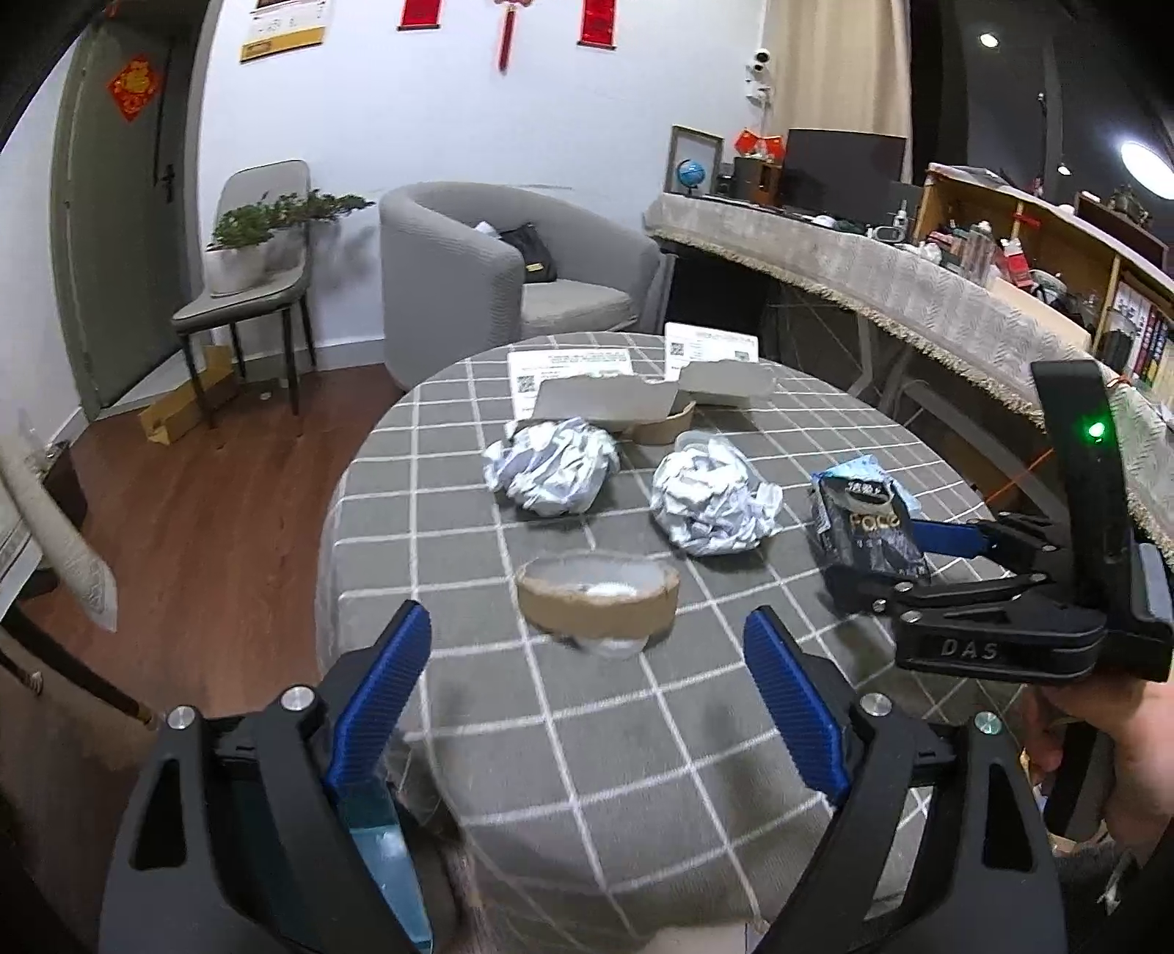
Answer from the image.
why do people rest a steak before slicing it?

resting lets the juices settle back into the meat so fewer run out when you cut it.

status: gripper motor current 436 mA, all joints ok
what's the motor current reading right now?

the gripper motor current is 436 mA.

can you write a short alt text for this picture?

two handheld grippers with blue pads reach over a round table with a grey checked cloth, crumpled paper and a dark packet.

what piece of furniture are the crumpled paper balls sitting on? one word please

table

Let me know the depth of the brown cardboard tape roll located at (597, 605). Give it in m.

0.150 metres

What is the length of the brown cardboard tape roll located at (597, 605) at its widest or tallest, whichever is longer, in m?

0.058 metres

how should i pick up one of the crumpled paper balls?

close the gripper gently around its middle so it doesn't get squashed or slip out.

